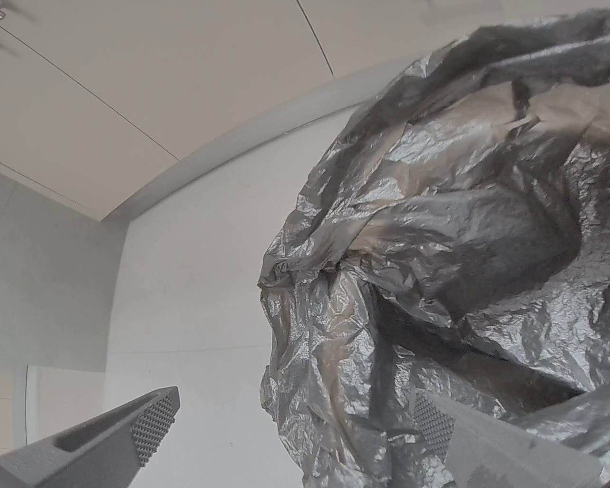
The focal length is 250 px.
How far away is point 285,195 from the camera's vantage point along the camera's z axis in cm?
48.8

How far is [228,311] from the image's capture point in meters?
0.437

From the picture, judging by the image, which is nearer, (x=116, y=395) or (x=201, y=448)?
(x=201, y=448)

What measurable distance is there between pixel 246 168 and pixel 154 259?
352 millimetres

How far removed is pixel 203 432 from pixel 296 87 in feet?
2.142

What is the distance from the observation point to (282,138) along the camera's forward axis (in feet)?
1.858

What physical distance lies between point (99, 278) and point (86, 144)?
16.42 inches

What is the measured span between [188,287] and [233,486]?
0.408m

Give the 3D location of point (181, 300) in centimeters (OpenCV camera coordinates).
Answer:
(-27.5, 12.2, 50.0)

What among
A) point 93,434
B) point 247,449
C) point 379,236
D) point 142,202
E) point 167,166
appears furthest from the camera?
point 142,202

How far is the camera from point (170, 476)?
33.0cm

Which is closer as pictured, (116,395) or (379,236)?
(379,236)

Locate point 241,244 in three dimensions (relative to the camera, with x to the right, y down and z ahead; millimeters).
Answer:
(-127, -1, 488)

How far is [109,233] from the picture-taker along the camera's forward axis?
2.262ft

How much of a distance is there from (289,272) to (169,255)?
58.1cm

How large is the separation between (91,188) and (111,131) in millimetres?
224

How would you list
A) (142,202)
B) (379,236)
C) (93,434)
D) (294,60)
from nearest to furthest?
(93,434), (379,236), (294,60), (142,202)

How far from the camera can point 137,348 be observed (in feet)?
1.658

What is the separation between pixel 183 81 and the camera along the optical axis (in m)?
0.364

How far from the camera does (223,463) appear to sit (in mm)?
311

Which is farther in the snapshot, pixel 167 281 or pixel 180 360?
pixel 167 281

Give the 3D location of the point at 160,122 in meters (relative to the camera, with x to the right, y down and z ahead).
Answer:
(-0.282, -0.249, 0.424)

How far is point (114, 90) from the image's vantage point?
1.105 feet
